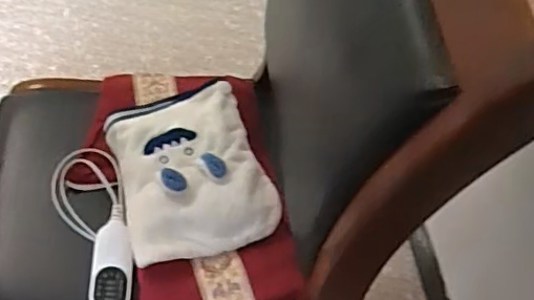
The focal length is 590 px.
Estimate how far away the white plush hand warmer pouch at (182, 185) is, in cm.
74.7
